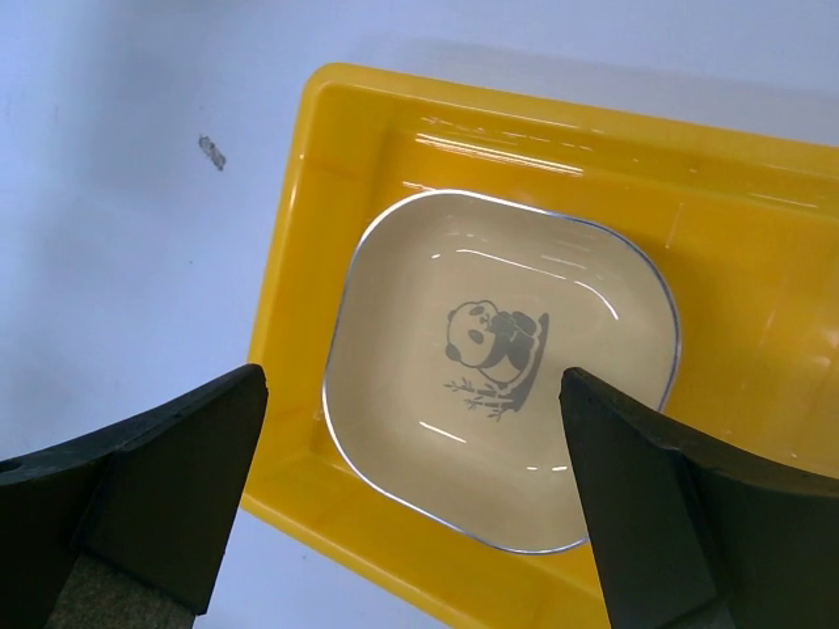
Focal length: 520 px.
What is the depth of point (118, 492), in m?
0.08
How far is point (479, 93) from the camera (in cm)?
22.5
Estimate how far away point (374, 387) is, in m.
0.26
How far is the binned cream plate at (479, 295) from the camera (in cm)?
23.0
